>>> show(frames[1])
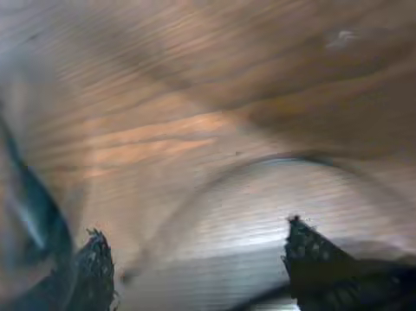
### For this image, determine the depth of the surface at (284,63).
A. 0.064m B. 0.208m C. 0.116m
B

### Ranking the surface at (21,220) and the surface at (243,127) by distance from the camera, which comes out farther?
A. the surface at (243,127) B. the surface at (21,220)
B

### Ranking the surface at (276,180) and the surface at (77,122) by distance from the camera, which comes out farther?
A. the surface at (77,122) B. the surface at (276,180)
A

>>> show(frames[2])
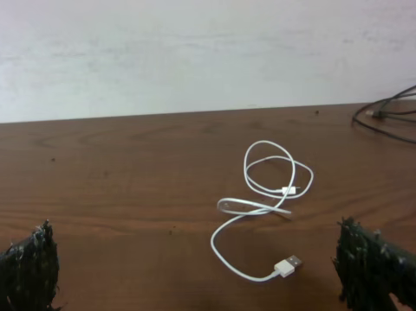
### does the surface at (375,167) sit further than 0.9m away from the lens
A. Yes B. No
B

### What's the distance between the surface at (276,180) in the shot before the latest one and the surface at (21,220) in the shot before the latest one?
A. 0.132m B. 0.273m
B

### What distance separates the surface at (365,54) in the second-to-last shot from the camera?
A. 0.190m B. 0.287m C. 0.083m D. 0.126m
A

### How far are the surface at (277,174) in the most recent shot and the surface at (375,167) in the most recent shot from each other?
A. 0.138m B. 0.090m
A

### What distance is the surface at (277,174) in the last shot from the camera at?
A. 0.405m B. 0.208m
A

